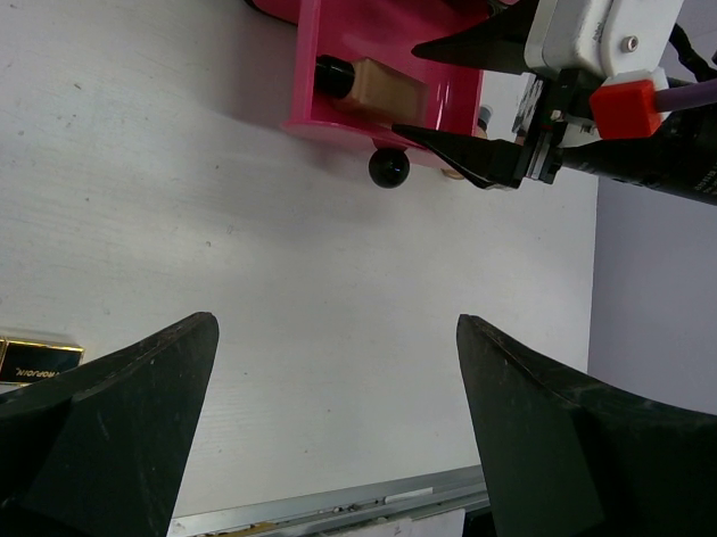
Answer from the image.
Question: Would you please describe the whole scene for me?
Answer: A pale tabletop is seen from above, with the dark fingers of a gripper reaching in from the bottom corners. At the top, a bright pink drawer-like container with a round black knob holds a black-capped bottle, and another robotic gripper reaches over it from the upper right. A small black item with gold edges lies at the left.

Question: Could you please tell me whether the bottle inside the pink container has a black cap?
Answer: Yes, it does.

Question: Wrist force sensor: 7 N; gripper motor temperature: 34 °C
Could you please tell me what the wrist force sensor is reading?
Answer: The wrist force sensor is reading 7 N.

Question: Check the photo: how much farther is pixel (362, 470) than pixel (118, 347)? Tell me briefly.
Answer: Pixel (362, 470) is 13.2 cm farther back.

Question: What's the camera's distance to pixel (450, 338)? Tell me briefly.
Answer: 49.4 cm.

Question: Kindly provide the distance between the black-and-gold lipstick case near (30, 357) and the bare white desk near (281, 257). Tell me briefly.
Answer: My estimate is 17.7 cm.

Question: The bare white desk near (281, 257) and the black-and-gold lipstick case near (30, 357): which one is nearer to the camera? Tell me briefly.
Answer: It looks like the black-and-gold lipstick case is nearer.

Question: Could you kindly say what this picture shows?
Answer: It shows a robot's view of a pale tabletop, with a second gripper at a pink open container holding a bottle and a small black-and-gold item off to the left.

